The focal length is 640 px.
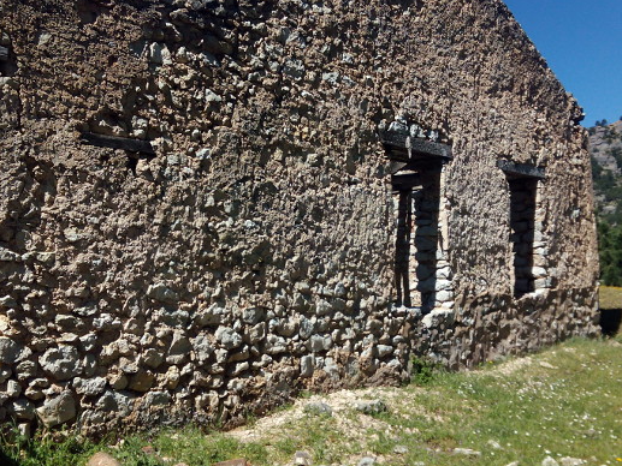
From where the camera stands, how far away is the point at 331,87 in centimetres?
667

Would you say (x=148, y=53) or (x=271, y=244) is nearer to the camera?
(x=148, y=53)

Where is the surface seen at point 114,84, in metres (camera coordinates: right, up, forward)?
(-1.49, 1.13, 4.78)

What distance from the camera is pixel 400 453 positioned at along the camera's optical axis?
17.5ft

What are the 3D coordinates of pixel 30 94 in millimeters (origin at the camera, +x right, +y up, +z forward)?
(-1932, 958, 4333)

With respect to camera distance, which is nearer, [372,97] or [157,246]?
[157,246]

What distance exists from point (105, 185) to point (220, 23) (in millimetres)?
1860

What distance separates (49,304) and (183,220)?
48.9 inches

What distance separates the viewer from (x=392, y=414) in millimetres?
6263

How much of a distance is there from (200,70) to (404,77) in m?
3.18

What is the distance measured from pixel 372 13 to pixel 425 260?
127 inches

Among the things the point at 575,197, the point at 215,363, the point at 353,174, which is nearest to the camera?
the point at 215,363

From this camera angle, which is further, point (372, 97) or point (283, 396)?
point (372, 97)

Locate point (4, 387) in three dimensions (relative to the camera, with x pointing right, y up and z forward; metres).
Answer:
(-2.00, -1.01, 4.17)

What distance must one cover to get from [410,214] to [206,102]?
16.4 feet

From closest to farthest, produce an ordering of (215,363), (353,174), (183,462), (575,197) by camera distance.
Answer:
(183,462)
(215,363)
(353,174)
(575,197)

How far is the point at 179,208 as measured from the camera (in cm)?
515

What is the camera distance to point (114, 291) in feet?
15.5

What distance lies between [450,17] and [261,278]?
499 cm

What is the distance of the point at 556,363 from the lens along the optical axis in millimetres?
9614

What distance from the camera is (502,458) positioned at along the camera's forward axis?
5375mm

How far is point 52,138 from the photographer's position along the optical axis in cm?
443

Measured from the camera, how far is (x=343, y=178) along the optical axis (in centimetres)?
674
